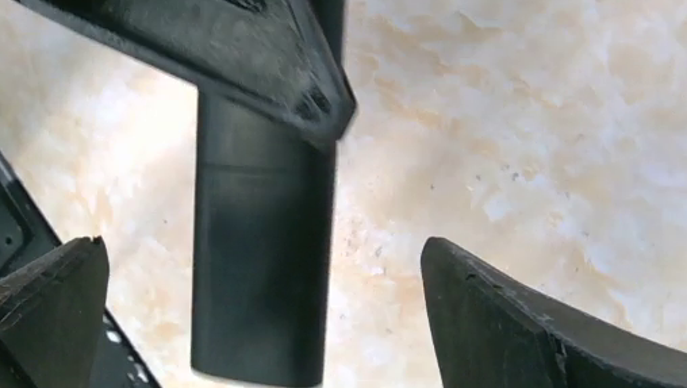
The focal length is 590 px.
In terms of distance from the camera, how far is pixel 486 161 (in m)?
0.339

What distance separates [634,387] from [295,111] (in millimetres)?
94

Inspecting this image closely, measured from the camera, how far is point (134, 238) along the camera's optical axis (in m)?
0.397

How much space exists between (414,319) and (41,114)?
306 millimetres

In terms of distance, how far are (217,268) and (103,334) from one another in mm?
290

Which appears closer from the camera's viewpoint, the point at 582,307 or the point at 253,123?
the point at 253,123

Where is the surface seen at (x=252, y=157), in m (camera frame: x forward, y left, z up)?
(0.152, 0.024, 0.010)

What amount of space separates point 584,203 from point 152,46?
26.1 centimetres

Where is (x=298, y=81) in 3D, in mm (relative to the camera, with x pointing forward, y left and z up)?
(139, 11, 27)

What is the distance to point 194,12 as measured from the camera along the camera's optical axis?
137 mm

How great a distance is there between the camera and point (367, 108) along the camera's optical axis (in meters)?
0.355

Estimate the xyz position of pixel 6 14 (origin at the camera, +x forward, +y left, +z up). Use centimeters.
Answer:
(42.3, 26.3, 14.0)

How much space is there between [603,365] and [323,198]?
0.301 feet

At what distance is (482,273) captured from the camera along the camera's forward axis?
0.387ft

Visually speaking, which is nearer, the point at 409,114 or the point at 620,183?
the point at 620,183

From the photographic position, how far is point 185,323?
38.8 centimetres

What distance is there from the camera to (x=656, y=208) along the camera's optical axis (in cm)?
31.9

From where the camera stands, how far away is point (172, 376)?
15.40 inches

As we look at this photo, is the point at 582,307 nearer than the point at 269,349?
No

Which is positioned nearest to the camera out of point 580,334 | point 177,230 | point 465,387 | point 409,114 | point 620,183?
point 580,334

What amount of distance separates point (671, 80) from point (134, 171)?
0.326 meters

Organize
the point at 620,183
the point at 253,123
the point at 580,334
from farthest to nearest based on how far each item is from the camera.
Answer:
the point at 620,183
the point at 253,123
the point at 580,334

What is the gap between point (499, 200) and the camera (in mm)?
338
